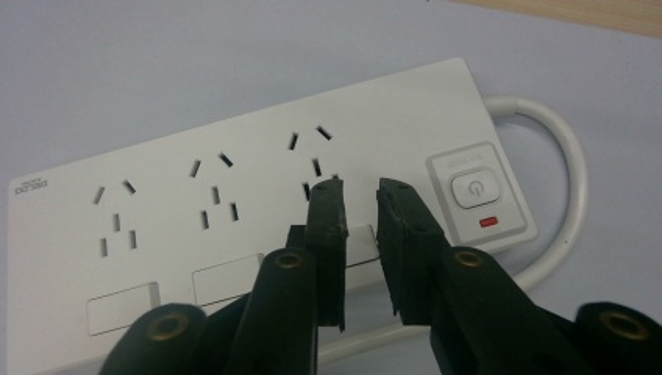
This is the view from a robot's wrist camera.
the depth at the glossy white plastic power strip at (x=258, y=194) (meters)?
Estimated at 0.141 m.
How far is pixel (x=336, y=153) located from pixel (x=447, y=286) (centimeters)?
About 8.8 cm.
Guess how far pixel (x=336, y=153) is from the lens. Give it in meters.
About 0.143 m.
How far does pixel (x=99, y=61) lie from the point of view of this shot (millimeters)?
I'd estimate 196 mm.
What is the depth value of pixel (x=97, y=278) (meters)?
Pixel (x=97, y=278) sits about 0.137 m away.
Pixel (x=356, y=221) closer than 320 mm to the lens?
Yes.
